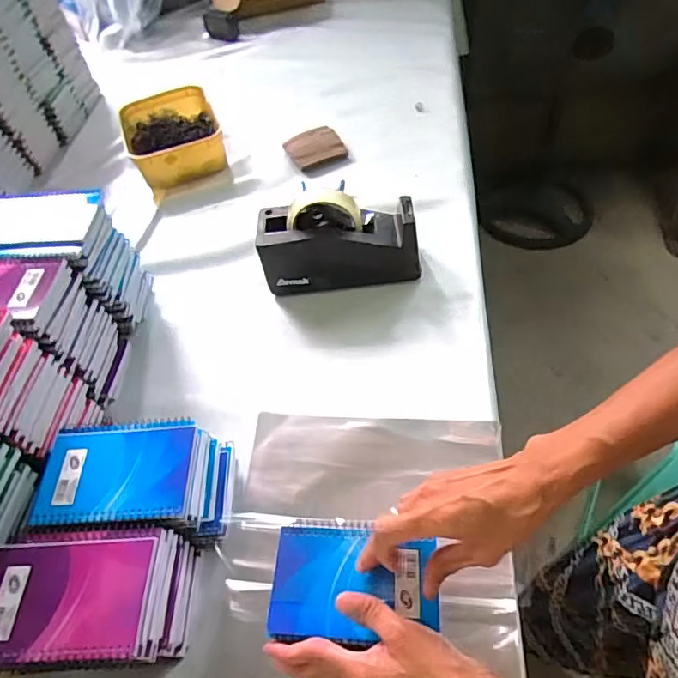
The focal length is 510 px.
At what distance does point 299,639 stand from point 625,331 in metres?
1.59

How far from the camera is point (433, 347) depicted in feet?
2.05

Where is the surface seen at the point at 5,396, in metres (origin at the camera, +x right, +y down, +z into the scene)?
(-0.295, 0.051, 0.453)

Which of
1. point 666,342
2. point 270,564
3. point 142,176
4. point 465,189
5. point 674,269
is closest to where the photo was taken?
point 270,564

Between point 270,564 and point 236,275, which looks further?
point 236,275

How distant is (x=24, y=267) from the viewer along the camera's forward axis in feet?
1.76

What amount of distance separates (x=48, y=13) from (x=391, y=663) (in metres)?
1.24

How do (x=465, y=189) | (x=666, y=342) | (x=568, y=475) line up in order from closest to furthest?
(x=568, y=475) < (x=465, y=189) < (x=666, y=342)

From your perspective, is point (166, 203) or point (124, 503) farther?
point (166, 203)

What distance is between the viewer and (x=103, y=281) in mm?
607

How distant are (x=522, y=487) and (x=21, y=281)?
0.51 metres

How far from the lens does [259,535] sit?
1.623 ft

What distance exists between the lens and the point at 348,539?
426 millimetres

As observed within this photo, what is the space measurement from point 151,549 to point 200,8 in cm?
147.2

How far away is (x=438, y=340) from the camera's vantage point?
62.6cm

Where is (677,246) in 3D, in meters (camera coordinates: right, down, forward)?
(1.223, -0.333, 1.849)

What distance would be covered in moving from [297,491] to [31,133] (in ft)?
2.85

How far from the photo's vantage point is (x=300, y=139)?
2.899ft

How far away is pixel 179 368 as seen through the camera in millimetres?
655

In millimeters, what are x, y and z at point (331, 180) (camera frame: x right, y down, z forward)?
(-12, -268, 866)

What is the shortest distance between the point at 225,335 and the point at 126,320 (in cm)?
12.9

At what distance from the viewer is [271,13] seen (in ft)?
4.13

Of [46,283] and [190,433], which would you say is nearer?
[190,433]
